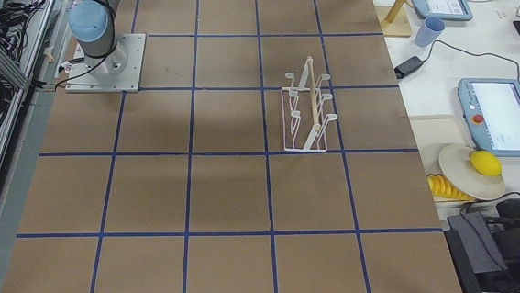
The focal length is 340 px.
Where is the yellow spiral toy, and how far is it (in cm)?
(439, 186), 104.2 cm
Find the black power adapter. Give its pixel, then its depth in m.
(414, 62), 1.303 m
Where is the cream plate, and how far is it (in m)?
(456, 163), 1.088 m
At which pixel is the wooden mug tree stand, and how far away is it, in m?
(394, 19), 1.407 m
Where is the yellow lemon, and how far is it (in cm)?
(485, 162), 104.2 cm
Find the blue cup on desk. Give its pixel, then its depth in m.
(432, 27), 1.310 m
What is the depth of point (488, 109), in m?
1.189
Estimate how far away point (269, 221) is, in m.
0.959
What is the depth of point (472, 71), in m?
1.300
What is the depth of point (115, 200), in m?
0.993
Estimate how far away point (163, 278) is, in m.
0.891
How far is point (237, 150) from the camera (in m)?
1.067
